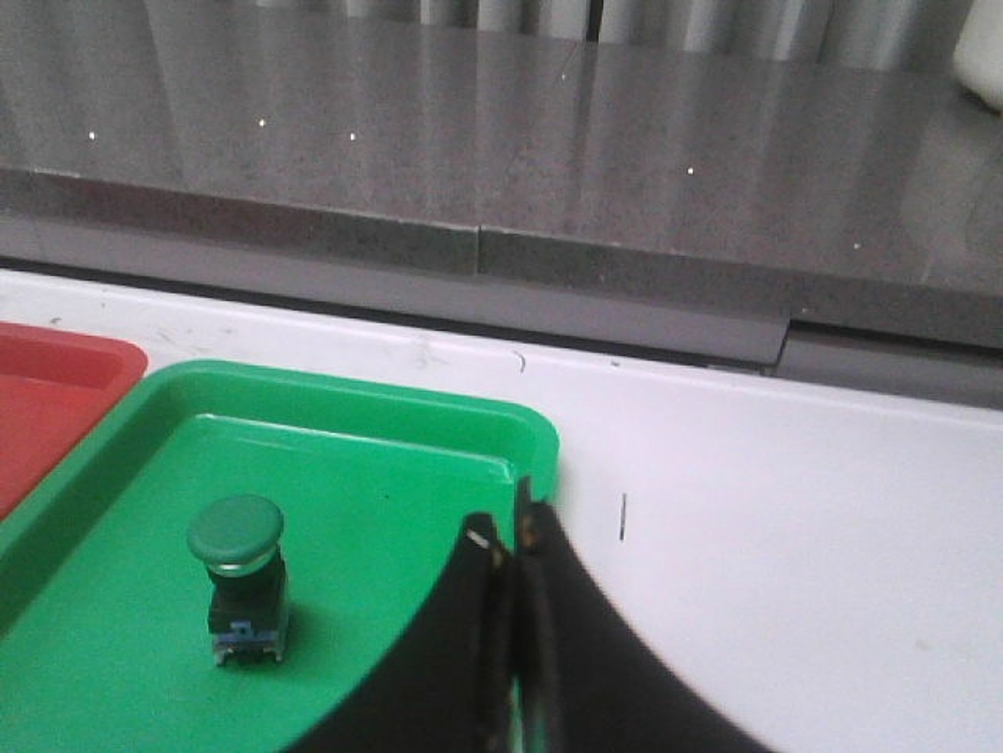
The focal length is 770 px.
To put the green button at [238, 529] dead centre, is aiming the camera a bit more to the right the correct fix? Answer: No
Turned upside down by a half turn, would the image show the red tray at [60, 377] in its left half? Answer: No
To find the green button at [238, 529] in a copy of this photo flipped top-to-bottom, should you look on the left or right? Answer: Left
